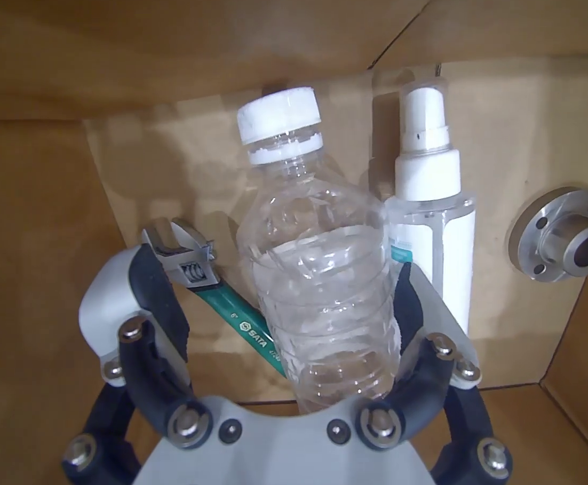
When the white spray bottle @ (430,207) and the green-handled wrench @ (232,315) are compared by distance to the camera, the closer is the white spray bottle.
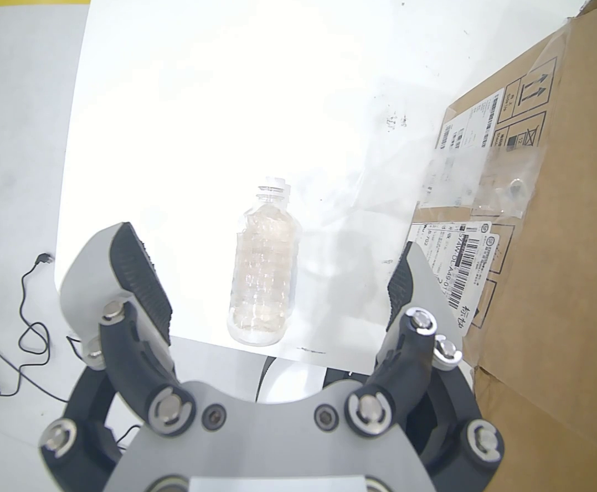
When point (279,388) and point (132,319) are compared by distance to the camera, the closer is point (132,319).
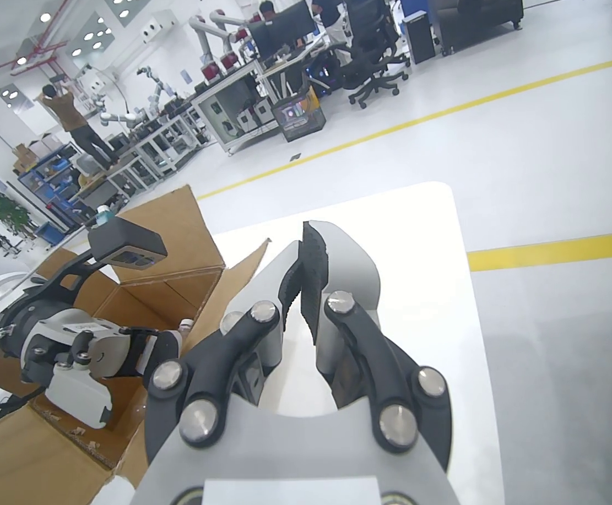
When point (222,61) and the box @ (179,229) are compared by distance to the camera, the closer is the box @ (179,229).
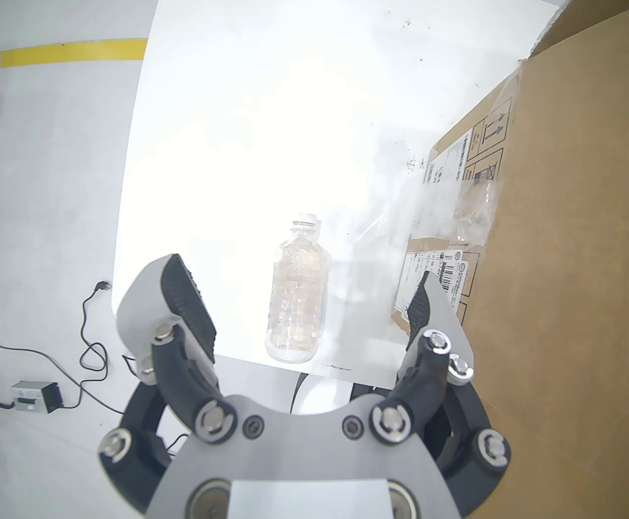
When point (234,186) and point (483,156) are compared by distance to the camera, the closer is point (483,156).
